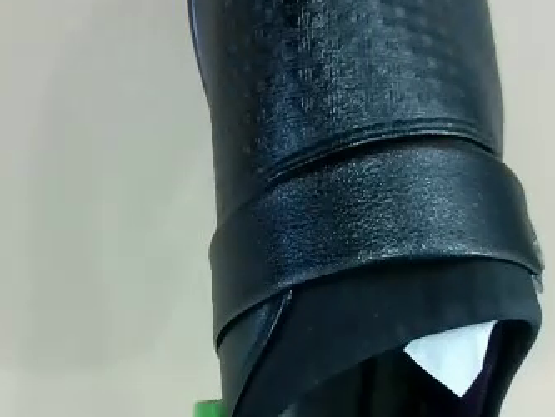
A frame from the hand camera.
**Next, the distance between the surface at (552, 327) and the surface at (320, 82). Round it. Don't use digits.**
Twenty-seven centimetres.

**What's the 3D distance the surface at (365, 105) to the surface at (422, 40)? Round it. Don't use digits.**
Two centimetres.

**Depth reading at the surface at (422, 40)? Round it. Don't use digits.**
Twelve centimetres.

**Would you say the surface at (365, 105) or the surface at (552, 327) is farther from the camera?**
The surface at (552, 327).

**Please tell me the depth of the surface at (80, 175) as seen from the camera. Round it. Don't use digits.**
Twenty-eight centimetres.

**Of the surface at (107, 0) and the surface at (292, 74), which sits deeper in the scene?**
The surface at (107, 0).

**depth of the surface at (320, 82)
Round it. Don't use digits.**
Twelve centimetres.

